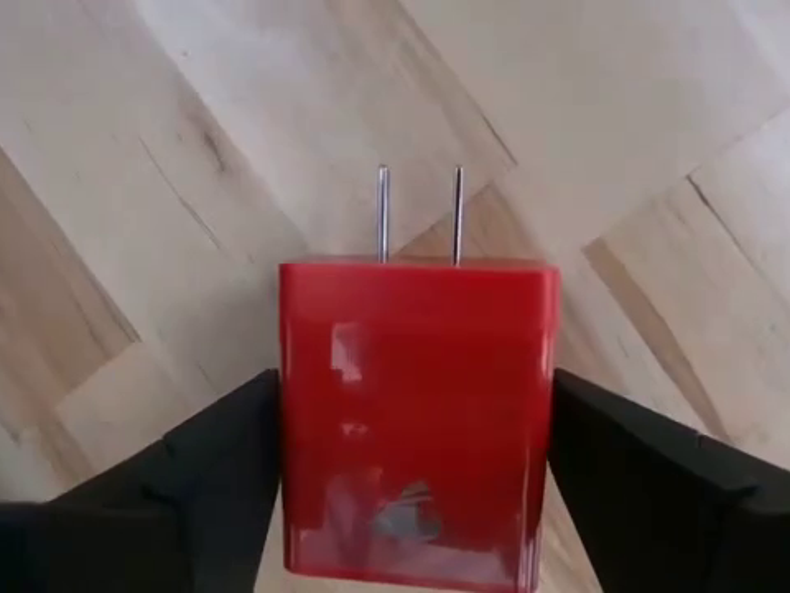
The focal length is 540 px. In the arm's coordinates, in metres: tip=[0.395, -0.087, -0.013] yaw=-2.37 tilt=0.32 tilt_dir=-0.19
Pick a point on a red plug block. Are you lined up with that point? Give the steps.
Red plug block: at (415, 430)
Going straight down, the gripper lands at: (424, 387)
Error right in the image ~ 0.001 m
Error up in the image ~ 0.001 m
Image right, in the arm's axes = (cos(yaw), sin(yaw)) = (cos(-2.37), sin(-2.37)) = (-0.717, -0.697)
Image up, in the arm's axes = (-sin(yaw), cos(yaw)) = (0.697, -0.717)
Move = error right * image right + error up * image up = 0.001 * (-0.717, -0.697) + 0.001 * (0.697, -0.717) = (0.000, -0.001) m
Goal = tip + move = (0.395, -0.087) + (0.000, -0.001) = (0.395, -0.088) m
Distance to move = sqrt(0.000**2 + (-0.001)**2) = 0.001 m
Lined up (within 0.02 m)? 0.001 < 0.02, so yes
